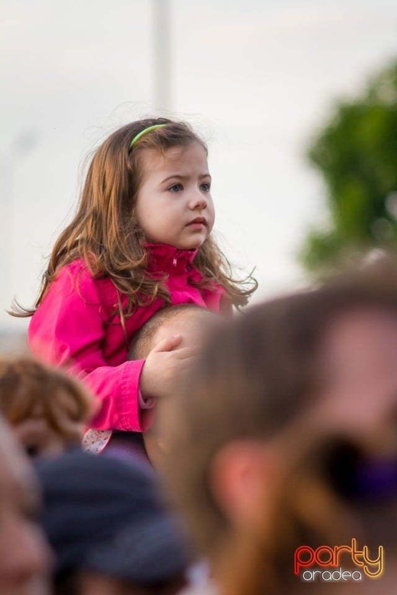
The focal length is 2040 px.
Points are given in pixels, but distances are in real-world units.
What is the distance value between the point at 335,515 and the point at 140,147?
18.6 feet

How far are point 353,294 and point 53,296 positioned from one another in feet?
16.4

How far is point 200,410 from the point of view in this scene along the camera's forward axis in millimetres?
1969

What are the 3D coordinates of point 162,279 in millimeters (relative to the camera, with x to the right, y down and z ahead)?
(-124, -61, 7051)

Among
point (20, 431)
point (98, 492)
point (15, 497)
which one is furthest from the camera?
point (20, 431)

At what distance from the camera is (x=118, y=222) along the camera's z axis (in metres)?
7.18

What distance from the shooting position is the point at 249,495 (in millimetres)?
1929

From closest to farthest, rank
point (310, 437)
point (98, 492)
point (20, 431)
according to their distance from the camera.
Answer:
point (310, 437)
point (98, 492)
point (20, 431)

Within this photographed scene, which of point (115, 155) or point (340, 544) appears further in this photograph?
point (115, 155)

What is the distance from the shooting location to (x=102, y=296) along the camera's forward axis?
6.91 meters

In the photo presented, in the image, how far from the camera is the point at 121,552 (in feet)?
9.96

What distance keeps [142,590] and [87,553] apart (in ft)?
0.34

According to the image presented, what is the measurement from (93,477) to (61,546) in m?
0.12

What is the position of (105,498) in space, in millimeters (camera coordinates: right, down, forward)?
(-140, 304, 3080)

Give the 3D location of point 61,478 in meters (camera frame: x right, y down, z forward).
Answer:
(-0.21, 0.28, 3.15)

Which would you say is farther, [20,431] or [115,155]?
[115,155]

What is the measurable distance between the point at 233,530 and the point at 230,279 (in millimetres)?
5780

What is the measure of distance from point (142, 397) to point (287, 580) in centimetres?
446

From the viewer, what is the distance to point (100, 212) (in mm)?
7434

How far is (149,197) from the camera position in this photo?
23.7ft

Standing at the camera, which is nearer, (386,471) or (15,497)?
(386,471)

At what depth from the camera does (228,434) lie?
193cm

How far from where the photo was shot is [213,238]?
7961 mm
